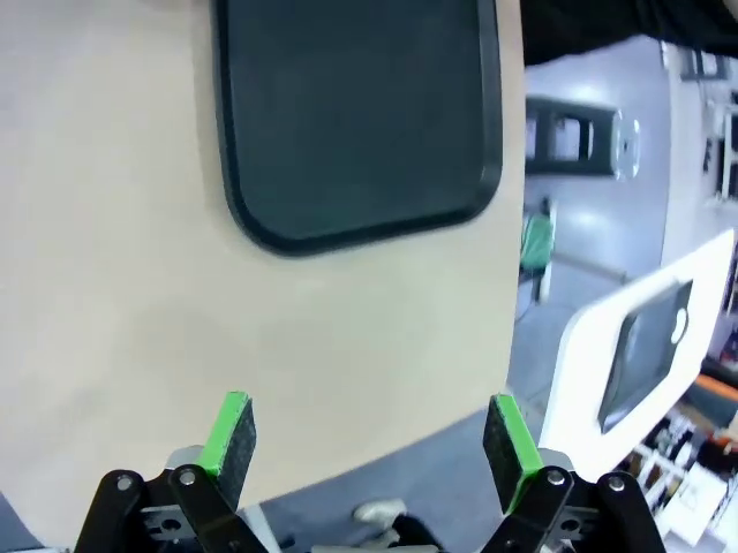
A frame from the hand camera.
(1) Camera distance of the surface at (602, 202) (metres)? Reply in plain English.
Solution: About 2.05 metres from the camera.
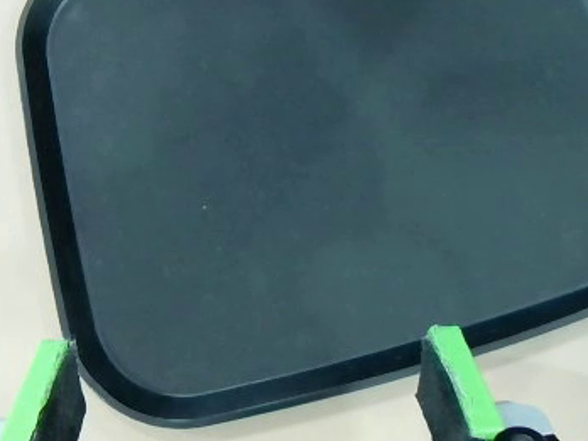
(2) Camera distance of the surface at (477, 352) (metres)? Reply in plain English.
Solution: About 0.29 metres from the camera.
